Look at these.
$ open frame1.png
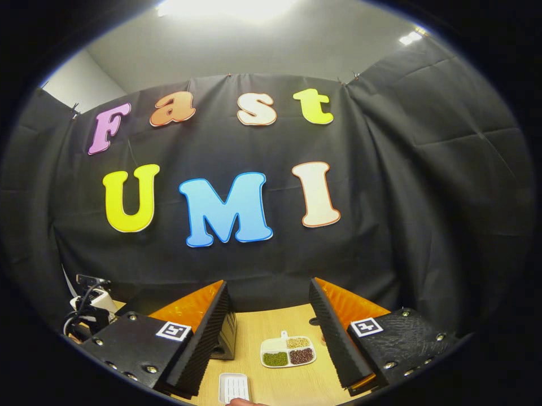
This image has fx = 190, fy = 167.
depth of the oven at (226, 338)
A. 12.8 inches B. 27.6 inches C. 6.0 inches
A
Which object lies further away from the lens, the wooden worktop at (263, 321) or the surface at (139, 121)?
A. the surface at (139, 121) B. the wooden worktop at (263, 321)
A
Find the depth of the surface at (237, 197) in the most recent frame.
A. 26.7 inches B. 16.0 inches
A
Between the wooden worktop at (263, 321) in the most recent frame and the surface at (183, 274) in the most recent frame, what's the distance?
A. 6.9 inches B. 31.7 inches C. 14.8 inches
C
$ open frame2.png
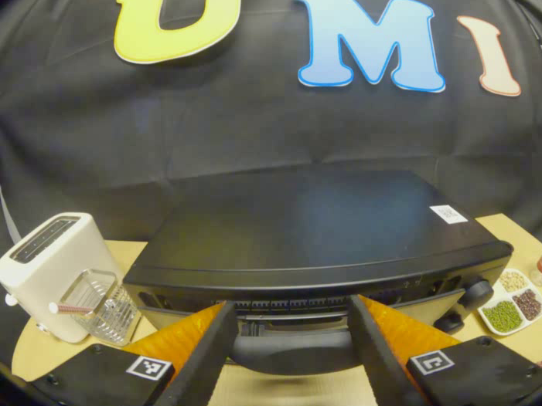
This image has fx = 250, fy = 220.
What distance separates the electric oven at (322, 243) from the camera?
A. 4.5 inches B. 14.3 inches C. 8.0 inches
C
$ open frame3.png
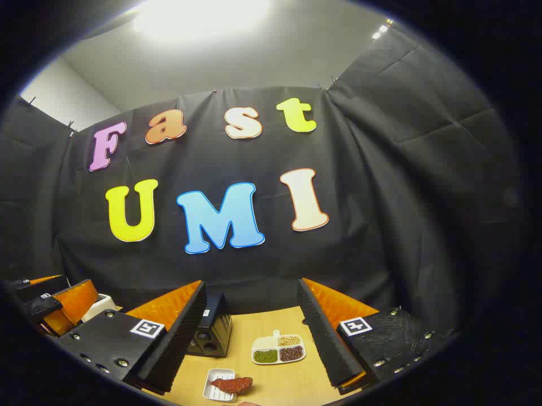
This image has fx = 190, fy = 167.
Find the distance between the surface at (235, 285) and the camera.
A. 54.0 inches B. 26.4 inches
B
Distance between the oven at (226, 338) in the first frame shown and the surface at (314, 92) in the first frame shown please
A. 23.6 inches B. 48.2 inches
B
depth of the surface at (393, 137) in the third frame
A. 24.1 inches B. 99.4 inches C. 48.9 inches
A
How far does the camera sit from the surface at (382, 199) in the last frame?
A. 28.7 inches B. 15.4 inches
A
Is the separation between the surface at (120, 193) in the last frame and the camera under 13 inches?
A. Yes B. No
B
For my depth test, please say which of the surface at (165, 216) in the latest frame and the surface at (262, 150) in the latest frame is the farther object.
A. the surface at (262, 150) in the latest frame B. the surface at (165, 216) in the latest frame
A
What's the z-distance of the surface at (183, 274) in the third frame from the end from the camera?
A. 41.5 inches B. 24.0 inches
B
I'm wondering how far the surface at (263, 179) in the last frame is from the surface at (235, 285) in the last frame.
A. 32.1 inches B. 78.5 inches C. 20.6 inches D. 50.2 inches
C
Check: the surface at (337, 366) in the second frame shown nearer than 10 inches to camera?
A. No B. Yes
B
